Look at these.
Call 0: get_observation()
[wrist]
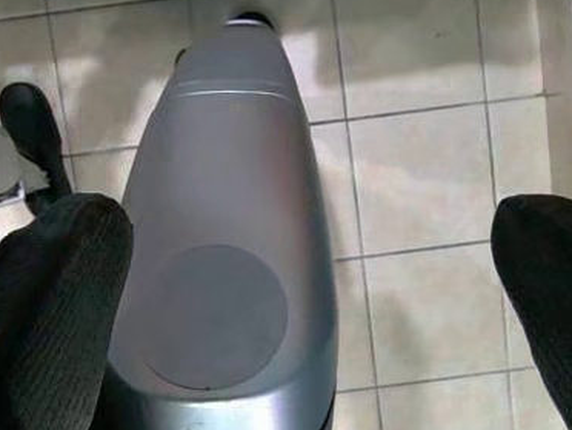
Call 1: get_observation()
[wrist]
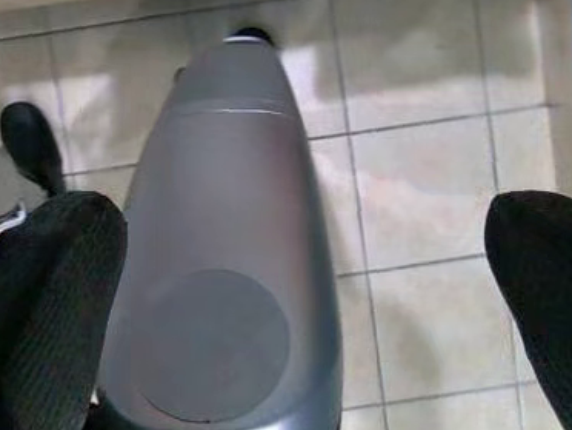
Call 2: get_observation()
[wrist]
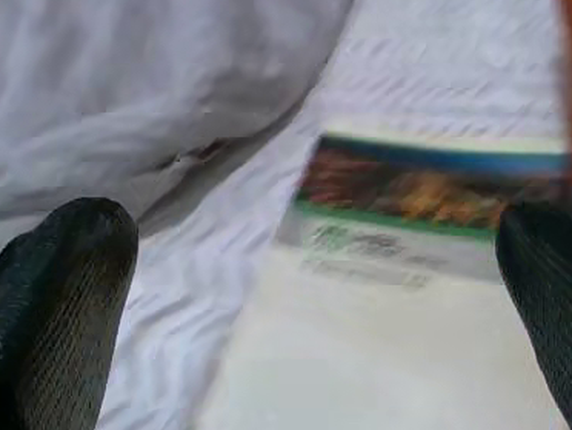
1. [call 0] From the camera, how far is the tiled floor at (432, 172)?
Maybe 74.7 centimeters.
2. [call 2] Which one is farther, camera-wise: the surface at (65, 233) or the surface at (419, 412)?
My answer is the surface at (419, 412).
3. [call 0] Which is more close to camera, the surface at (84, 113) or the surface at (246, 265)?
The surface at (246, 265) is closest.
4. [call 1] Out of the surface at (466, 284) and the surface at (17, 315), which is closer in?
The surface at (17, 315) is closer.
